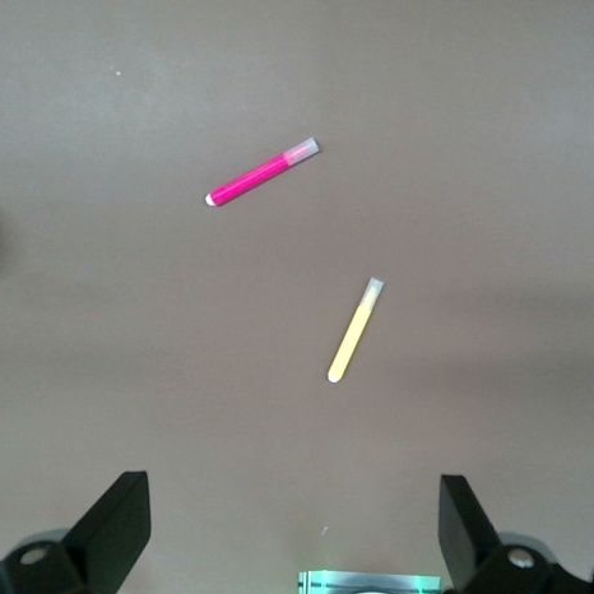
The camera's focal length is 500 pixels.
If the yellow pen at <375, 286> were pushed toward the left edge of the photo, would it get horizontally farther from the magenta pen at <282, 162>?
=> no
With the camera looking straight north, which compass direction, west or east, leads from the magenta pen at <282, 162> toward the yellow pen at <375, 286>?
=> east
